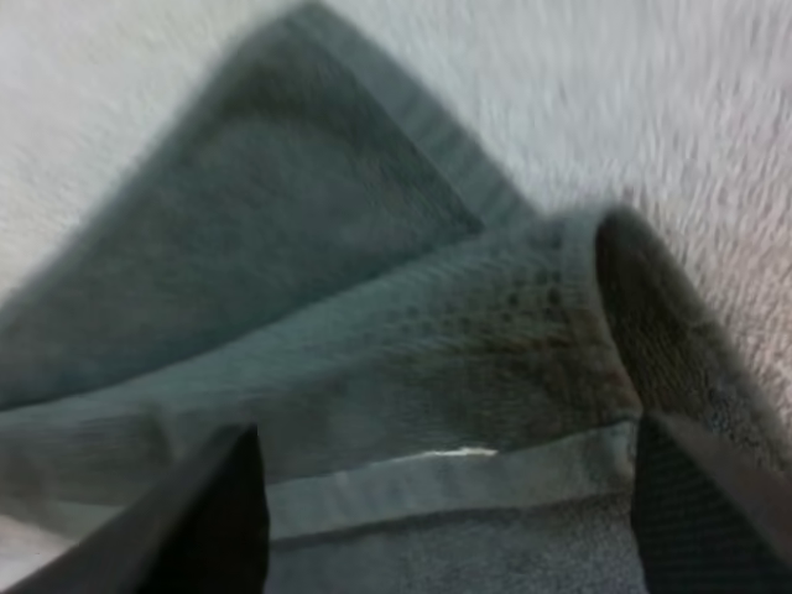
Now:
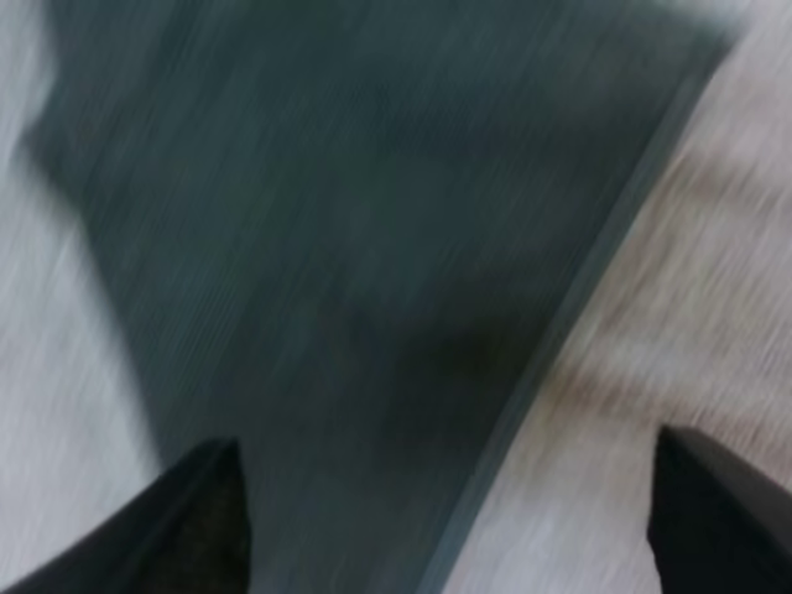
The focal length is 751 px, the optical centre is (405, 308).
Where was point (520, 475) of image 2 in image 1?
out of view
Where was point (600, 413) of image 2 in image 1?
out of view
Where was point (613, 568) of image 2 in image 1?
out of view
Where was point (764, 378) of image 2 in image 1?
out of view
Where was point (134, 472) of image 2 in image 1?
out of view
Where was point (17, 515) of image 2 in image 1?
out of view
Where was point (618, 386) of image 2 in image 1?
out of view
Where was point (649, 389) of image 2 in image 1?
out of view
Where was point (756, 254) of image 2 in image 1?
out of view
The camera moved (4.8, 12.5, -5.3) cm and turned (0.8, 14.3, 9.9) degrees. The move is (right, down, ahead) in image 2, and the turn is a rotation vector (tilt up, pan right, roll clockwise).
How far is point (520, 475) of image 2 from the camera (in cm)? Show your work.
Same point in image 1: out of view, so can't triangulate
Depth ≈ 25.7 cm
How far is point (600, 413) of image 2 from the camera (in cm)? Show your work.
Same point in image 1: out of view, so can't triangulate
Depth ≈ 25.3 cm
